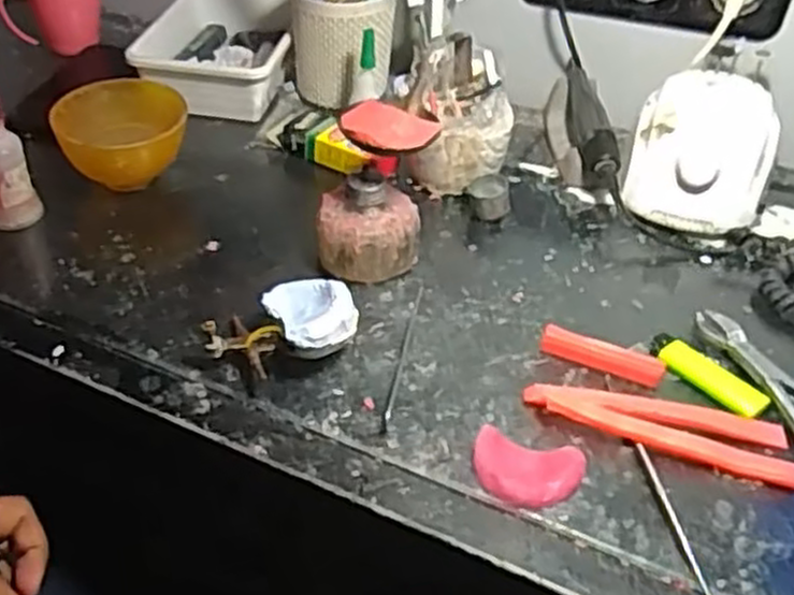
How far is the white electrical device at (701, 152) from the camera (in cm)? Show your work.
Opposite edges: (724, 70), (683, 232)
Actual span: about 13.8 cm
Apparent span = sqrt((724 - 683)^2 + (232 - 70)^2) = 167 px
Focal length: about 840 px
Depth = focal length * actual span / apparent span = 840 * 13.8 / 167 = 69.4 cm
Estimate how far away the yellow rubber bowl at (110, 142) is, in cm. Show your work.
Opposite edges: (48, 122), (187, 122)
Actual span: about 12.0 cm
Apparent span = 187 - 48 = 139 px
Depth = focal length * actual span / apparent span = 840 * 12.0 / 139 = 72.5 cm
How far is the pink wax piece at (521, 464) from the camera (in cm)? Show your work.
Opposite edges: (472, 450), (583, 477)
Actual span: about 6.8 cm
Apparent span = sqrt((583 - 472)^2 + (477 - 450)^2) = 114 px
Depth = focal length * actual span / apparent span = 840 * 6.8 / 114 = 50.1 cm
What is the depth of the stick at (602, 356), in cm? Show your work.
Opposite edges: (540, 335), (664, 377)
Actual span: about 8.7 cm
Apparent span = sqrt((664 - 540)^2 + (377 - 335)^2) = 131 px
Depth = focal length * actual span / apparent span = 840 * 8.7 / 131 = 55.8 cm
